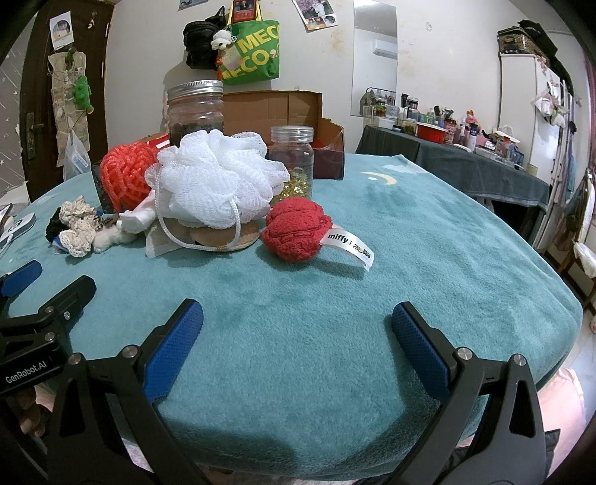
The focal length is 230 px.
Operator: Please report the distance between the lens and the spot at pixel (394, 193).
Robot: 27.2 centimeters
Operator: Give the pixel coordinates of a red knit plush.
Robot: (295, 232)
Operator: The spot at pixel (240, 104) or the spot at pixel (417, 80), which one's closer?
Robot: the spot at pixel (240, 104)
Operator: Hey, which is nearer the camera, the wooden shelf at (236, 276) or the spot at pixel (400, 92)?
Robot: not in the image
